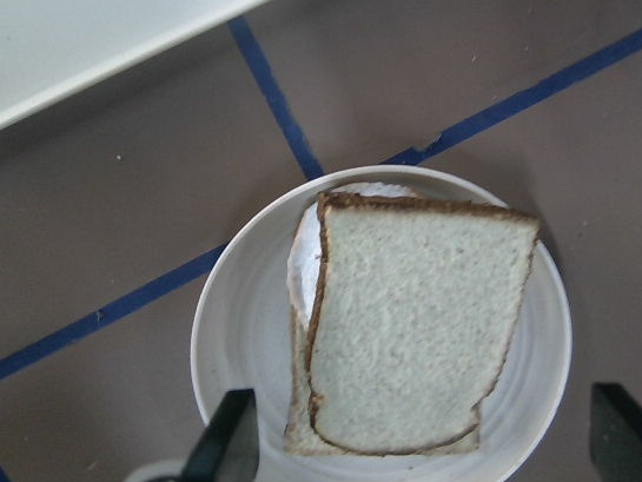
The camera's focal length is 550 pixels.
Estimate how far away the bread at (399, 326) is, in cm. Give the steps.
Physical span ~ 10.2 cm
Endpoints: (311, 317), (510, 338)
Span in pixels = sqrt((510 - 311)**2 + (338 - 317)**2) = 200 px
Depth = focal length * physical span / span in pixels = 550 * 10.2 / 200 = 28.1 cm
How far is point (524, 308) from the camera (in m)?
0.304
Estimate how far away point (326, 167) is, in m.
0.295
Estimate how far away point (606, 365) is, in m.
0.325
